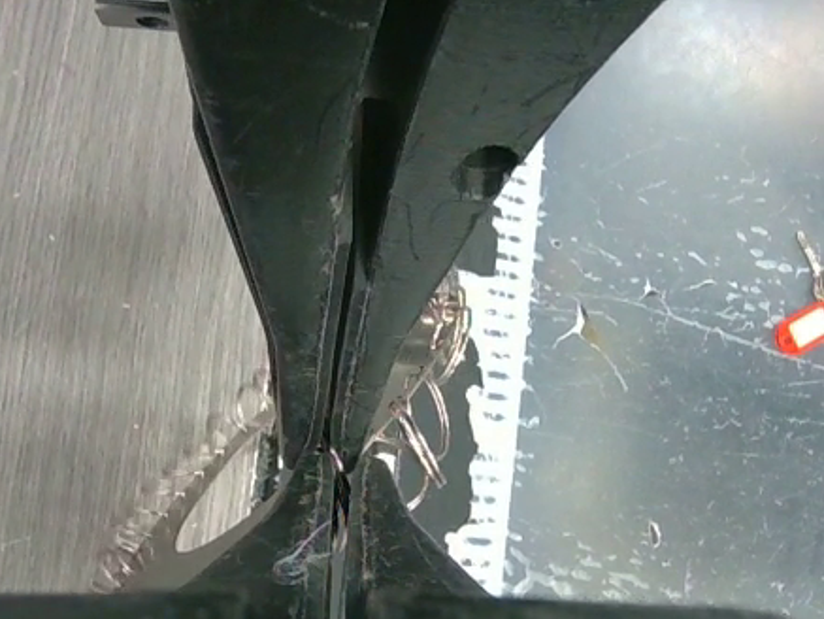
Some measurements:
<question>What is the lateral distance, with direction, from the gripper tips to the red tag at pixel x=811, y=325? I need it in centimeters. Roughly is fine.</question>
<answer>right by 29</answer>
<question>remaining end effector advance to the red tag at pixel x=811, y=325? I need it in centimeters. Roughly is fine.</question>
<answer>24</answer>
